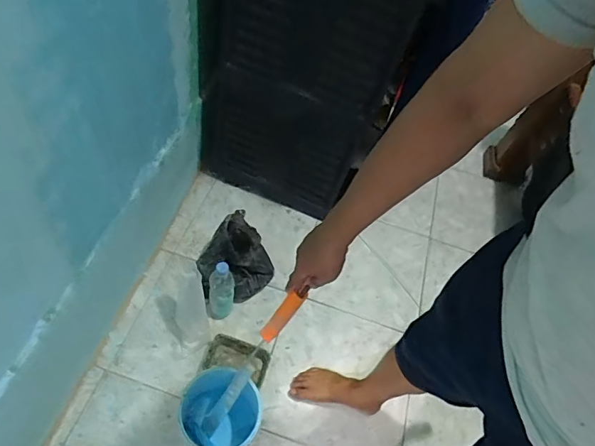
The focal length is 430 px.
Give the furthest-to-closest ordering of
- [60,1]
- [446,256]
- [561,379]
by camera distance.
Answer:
[446,256] > [60,1] > [561,379]

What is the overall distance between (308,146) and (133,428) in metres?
0.883

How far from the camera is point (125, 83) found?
1.011m

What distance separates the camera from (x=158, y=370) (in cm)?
114.6

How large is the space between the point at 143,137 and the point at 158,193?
0.182 metres

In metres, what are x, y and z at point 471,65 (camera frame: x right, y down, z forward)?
(0.157, -0.142, 0.401)

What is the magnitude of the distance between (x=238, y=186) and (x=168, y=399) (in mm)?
723

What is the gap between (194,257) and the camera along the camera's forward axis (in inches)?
53.40

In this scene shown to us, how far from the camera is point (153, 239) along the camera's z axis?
136.2 centimetres

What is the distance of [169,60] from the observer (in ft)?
3.570

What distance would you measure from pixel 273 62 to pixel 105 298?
79.8 centimetres

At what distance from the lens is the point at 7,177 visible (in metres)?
0.713

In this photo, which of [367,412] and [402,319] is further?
[402,319]

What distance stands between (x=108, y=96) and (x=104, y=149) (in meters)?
0.123

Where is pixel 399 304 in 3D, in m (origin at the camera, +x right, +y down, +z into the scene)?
(0.318, 0.254, 1.371)

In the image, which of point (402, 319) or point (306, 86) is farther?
point (402, 319)

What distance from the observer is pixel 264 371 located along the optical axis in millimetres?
1166

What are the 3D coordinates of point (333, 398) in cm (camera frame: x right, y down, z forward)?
(9.1, 45.4, 112.6)

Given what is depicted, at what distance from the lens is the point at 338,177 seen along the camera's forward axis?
131.9 centimetres

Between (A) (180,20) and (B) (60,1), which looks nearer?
(B) (60,1)

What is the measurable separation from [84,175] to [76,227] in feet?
0.362

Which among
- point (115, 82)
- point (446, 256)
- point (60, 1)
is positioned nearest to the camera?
point (60, 1)

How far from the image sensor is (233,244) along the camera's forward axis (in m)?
1.272
